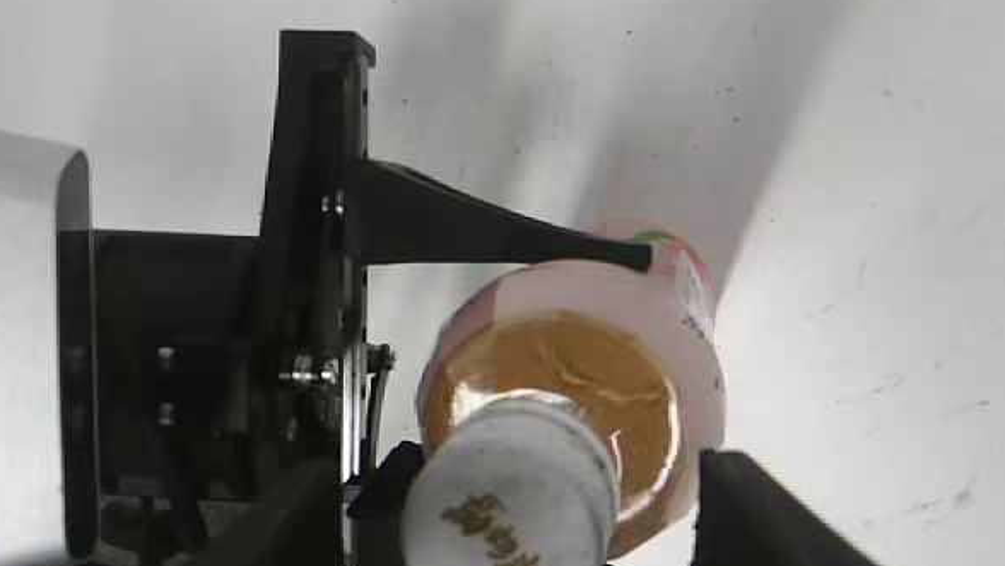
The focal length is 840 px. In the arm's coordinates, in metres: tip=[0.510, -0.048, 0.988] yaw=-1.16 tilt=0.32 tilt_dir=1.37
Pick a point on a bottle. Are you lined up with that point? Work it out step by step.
Bottle: pixel (662, 329)
Going straight down, the gripper lands at: (520, 517)
Gap right in the picture ≈ 0.016 m
Gap up in the picture ≈ 0.018 m
Picture right, in the arm's axes = (cos(yaw), sin(yaw)) = (cos(-1.16), sin(-1.16)) = (0.399, -0.917)
Picture up, in the arm's axes = (-sin(yaw), cos(yaw)) = (0.917, 0.399)
Move = gap right · picture right + gap up · picture up = 0.016 · (0.399, -0.917) + 0.018 · (0.917, 0.399) = (0.023, -0.007) m
Goal = tip + move = (0.510, -0.048) + (0.023, -0.007) = (0.533, -0.055) m
Distance to move = √(0.023² + (-0.007)²) = 0.024 m
Lined up (within 0.02 m)? 0.024 ≥ 0.02, so no
